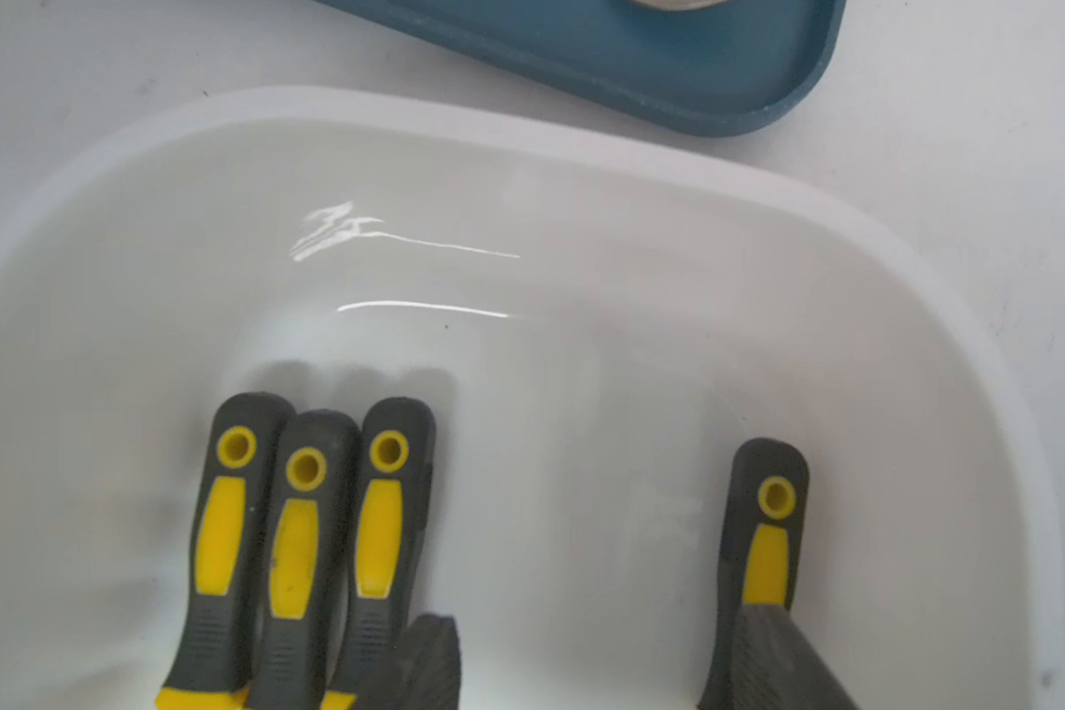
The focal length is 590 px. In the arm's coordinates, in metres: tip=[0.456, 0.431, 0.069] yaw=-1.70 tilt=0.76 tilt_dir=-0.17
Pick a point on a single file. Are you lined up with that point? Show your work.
Single file: at (763, 528)
Where the gripper would land, going straight down: (562, 582)
Error right in the image: about 0.044 m
Error up in the image: about 0.013 m
Image right, in the arm's axes = (cos(yaw), sin(yaw)) = (cos(-1.70), sin(-1.70)) = (-0.129, -0.992)
Image up, in the arm's axes = (-sin(yaw), cos(yaw)) = (0.992, -0.129)
Move = error right * image right + error up * image up = 0.044 * (-0.129, -0.992) + 0.013 * (0.992, -0.129) = (0.007, -0.045) m
Goal = tip + move = (0.456, 0.431) + (0.007, -0.045) = (0.463, 0.386) m
Length of the move = sqrt(0.007^2 + (-0.045)^2) = 0.046 m
Lined up (within 0.02 m)? 0.046 >= 0.02, so no
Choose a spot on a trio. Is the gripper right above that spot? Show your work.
Trio: at (297, 544)
Where the gripper would land, going straight down: (562, 582)
Error right in the image: about -0.058 m
Error up in the image: about 0.009 m
Image right, in the arm's axes = (cos(yaw), sin(yaw)) = (cos(-1.70), sin(-1.70)) = (-0.129, -0.992)
Image up, in the arm's axes = (-sin(yaw), cos(yaw)) = (0.992, -0.129)
Move = error right * image right + error up * image up = -0.058 * (-0.129, -0.992) + 0.009 * (0.992, -0.129) = (0.016, 0.056) m
Goal = tip + move = (0.456, 0.431) + (0.016, 0.056) = (0.472, 0.487) m
Length of the move = sqrt(0.016^2 + 0.056^2) = 0.058 m
Lined up (within 0.02 m)? 0.058 >= 0.02, so no
